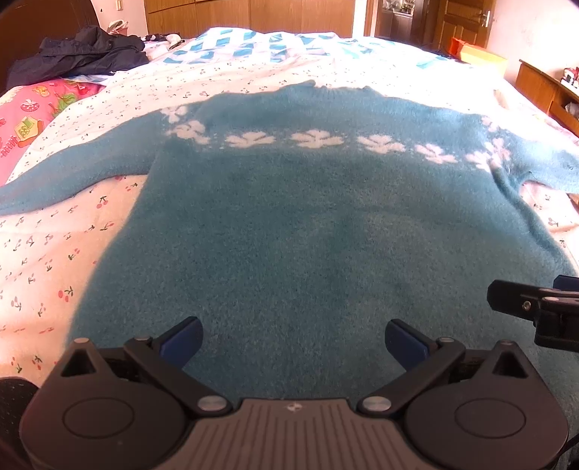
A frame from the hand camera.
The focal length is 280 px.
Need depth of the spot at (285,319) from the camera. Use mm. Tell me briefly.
In camera coordinates, the spot at (285,319) has a depth of 158 mm.
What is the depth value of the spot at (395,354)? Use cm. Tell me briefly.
In this image, the depth of the spot at (395,354) is roughly 11.6 cm.
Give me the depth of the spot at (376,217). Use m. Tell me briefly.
In this image, the depth of the spot at (376,217) is roughly 0.217 m.
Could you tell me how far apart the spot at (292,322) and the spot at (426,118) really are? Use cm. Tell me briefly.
The distance separating the spot at (292,322) and the spot at (426,118) is roughly 36.5 cm.
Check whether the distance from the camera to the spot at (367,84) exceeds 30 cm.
Yes
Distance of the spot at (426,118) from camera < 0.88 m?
Yes
